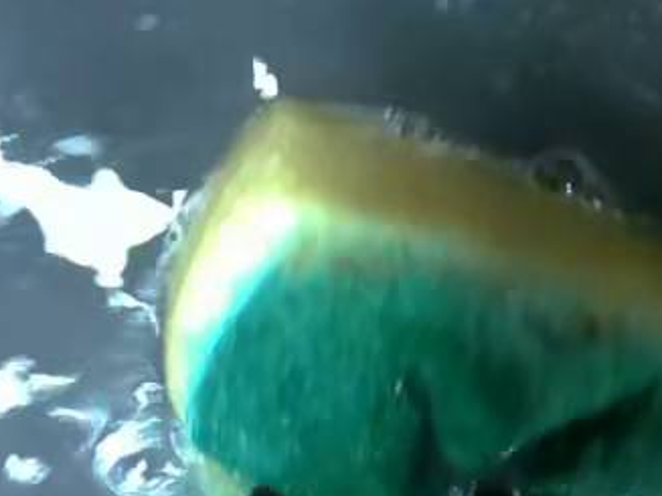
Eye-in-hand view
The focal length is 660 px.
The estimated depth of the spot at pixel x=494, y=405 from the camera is 7.0 cm.
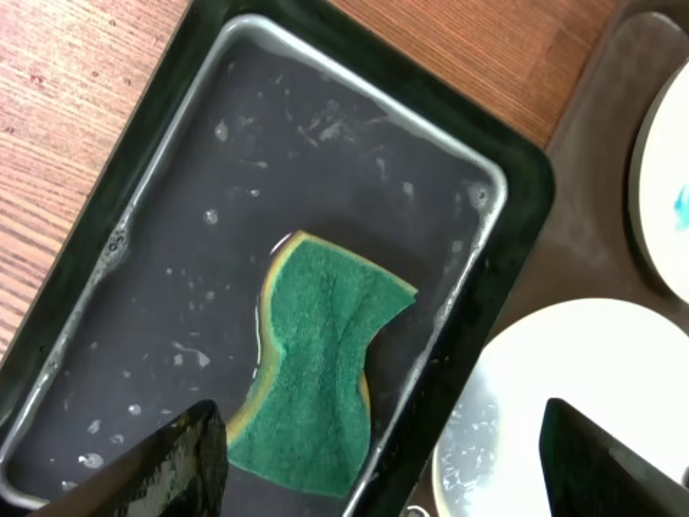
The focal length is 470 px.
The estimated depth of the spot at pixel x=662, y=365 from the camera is 28.9 cm.
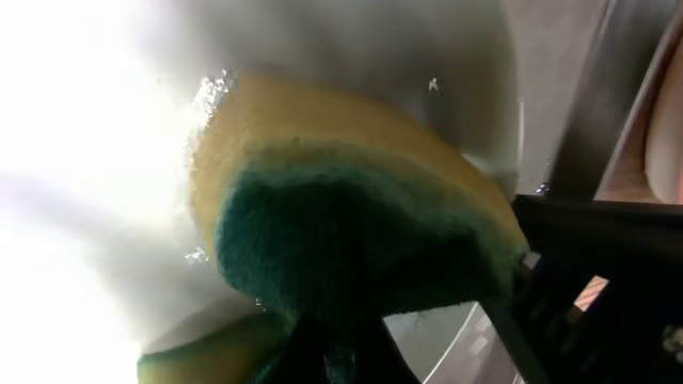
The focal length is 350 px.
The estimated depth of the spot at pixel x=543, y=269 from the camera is 10.4 cm.
